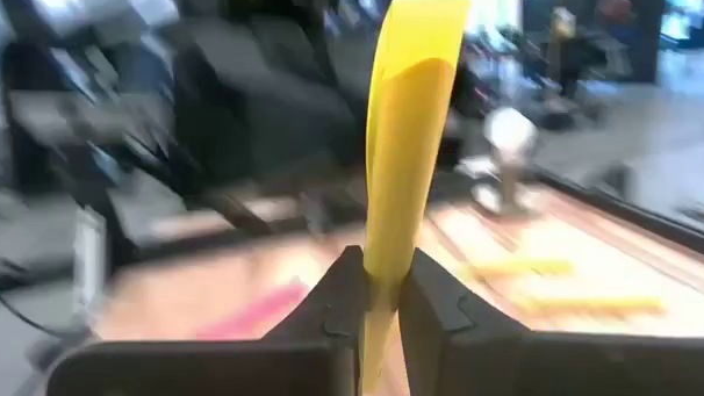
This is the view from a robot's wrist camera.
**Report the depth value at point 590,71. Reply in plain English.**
It's about 4.29m away.

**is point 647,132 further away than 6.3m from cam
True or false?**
False

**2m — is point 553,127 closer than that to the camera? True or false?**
False

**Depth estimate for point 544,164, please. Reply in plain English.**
Close to 3.31m.

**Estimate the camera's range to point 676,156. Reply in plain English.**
Estimated at 3.07m.

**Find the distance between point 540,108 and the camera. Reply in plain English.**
Somewhere near 4.30m.

